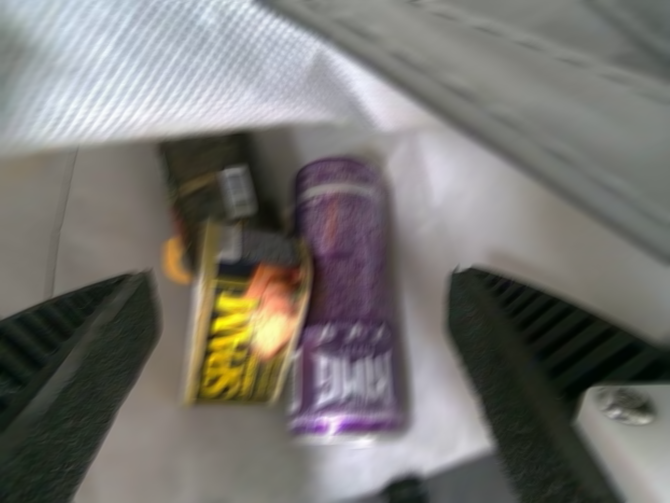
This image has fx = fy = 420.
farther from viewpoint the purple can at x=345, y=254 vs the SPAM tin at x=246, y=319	The purple can.
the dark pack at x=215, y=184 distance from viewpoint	25 cm.
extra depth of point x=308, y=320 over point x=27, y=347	14 cm.
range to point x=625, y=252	25 cm.
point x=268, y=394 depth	23 cm.
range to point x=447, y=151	30 cm.
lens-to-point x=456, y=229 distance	28 cm.
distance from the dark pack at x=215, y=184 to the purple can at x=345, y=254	9 cm.
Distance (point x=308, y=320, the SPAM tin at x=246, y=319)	3 cm.
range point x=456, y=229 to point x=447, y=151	6 cm.
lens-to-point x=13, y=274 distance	26 cm.
